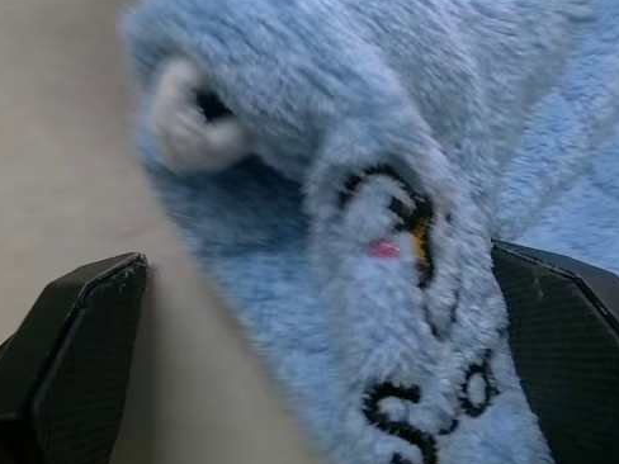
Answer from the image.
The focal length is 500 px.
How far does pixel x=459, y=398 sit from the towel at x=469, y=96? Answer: approx 0.049 meters
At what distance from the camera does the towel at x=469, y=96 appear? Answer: 0.085 meters, roughly.
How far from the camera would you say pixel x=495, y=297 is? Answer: About 0.088 meters.
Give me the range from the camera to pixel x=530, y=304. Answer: Its depth is about 0.083 meters.
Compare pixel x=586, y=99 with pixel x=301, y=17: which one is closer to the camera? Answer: Pixel x=301, y=17 is nearer the lens.
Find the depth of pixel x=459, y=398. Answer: The camera is 0.078 meters from pixel x=459, y=398.
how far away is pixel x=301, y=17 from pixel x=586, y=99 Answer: Estimated: 0.070 meters.
